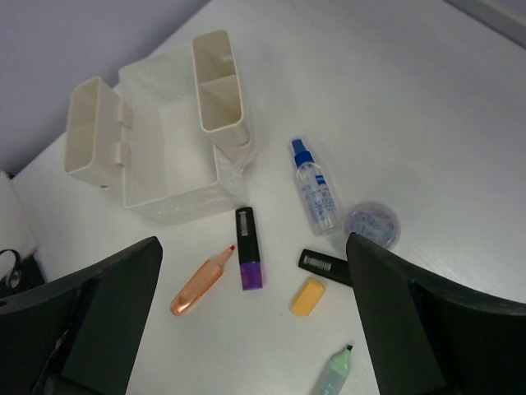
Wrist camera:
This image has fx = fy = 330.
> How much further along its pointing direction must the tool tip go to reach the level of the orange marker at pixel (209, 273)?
11.3 centimetres
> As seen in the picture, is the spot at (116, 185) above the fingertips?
yes
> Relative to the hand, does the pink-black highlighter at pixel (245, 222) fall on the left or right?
left
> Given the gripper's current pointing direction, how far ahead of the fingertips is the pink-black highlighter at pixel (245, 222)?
16.4 centimetres
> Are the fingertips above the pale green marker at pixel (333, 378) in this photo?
yes
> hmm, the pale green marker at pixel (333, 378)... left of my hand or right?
right
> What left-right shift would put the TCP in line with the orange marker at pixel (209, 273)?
6.5 centimetres to the left
